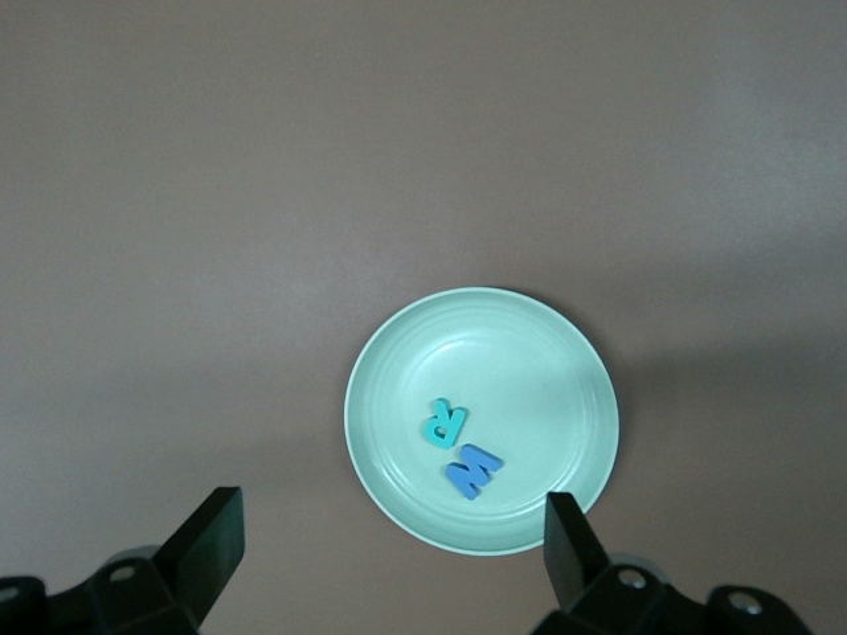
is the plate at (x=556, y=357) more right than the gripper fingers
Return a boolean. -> true
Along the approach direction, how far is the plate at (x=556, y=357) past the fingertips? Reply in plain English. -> The forward offset of the plate at (x=556, y=357) from the gripper's fingertips along the approach axis is 8.4 in.
